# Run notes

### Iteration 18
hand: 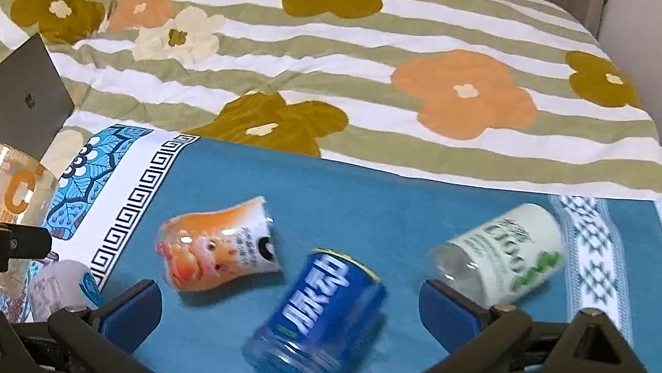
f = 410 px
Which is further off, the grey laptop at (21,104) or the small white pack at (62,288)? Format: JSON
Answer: {"answer": "grey laptop"}

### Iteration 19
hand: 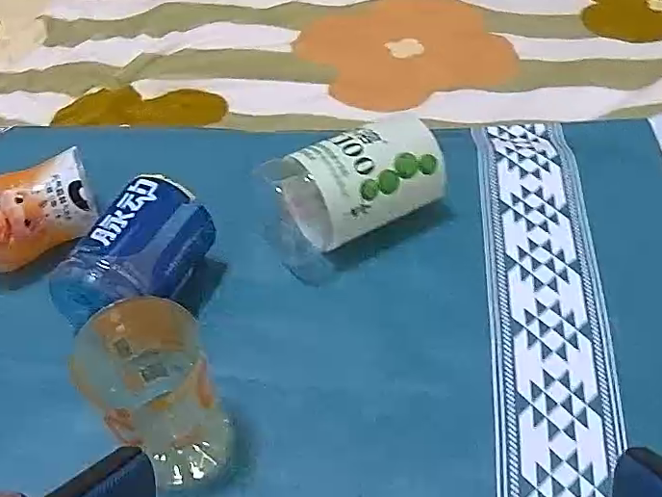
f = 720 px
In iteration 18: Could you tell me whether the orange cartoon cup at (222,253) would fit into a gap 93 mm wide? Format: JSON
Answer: {"answer": true}
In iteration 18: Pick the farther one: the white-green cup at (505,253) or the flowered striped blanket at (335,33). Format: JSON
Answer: {"answer": "flowered striped blanket"}
